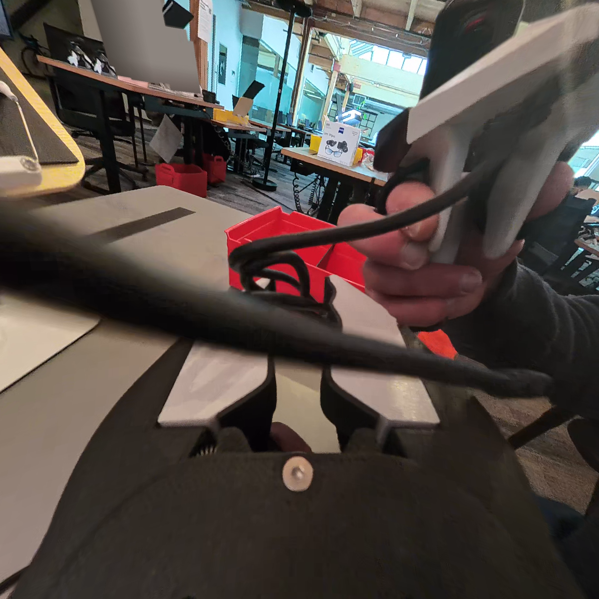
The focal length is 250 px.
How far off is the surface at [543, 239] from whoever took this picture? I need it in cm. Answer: About 207.9 cm from the camera.
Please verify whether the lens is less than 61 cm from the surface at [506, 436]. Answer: no
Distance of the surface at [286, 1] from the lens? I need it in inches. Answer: It's about 104.9 in away.
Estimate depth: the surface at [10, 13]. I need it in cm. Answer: I'd estimate 445.4 cm.
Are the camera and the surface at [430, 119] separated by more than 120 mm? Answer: no
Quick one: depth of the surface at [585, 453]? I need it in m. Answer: Approximately 0.278 m.
